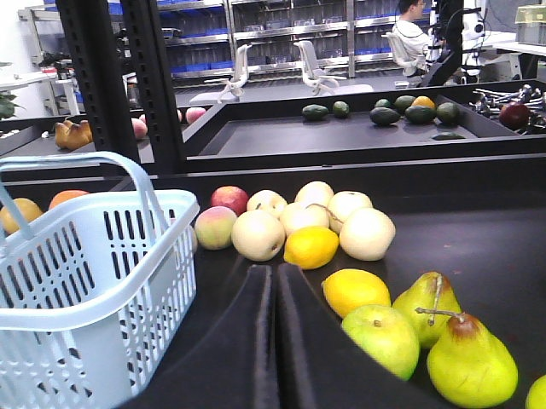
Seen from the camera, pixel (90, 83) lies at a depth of 90.1 centimetres.
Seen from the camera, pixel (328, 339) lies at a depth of 8.0 centimetres.
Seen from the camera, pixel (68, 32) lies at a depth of 86.4 centimetres.
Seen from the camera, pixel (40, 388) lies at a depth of 40.7 centimetres.
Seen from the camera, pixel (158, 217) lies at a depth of 46.2 centimetres.
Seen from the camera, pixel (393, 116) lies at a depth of 137.5 centimetres.
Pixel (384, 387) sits 6.4 centimetres from the camera.
